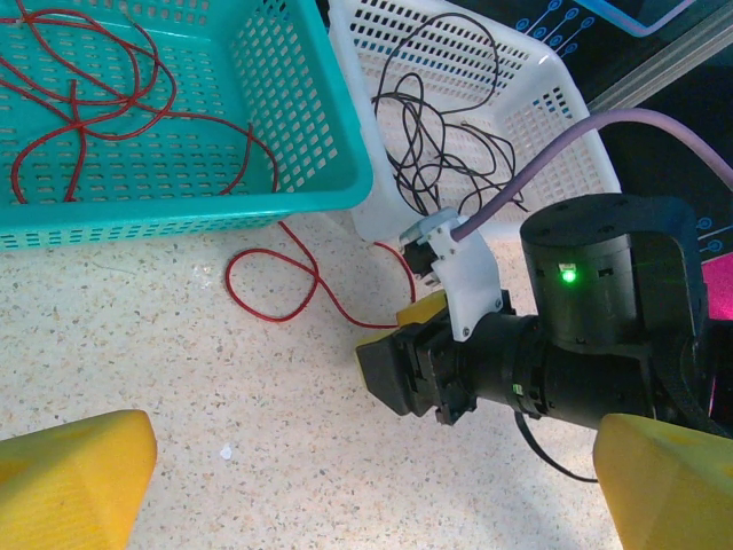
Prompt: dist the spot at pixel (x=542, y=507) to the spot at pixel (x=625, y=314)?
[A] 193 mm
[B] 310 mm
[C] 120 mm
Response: [B]

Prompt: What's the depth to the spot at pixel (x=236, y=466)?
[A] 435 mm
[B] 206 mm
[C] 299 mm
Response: [C]

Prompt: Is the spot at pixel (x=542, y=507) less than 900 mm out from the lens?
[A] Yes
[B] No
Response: [A]

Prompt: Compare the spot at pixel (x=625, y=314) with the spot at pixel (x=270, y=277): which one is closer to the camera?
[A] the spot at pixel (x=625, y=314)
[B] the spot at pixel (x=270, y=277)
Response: [A]

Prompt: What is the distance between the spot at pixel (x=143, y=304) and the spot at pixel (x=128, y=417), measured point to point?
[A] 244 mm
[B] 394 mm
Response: [A]

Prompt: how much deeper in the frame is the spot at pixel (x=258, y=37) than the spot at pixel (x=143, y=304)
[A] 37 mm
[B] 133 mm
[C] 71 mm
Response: [C]

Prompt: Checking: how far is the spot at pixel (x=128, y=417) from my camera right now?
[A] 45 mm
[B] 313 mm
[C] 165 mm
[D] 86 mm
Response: [D]

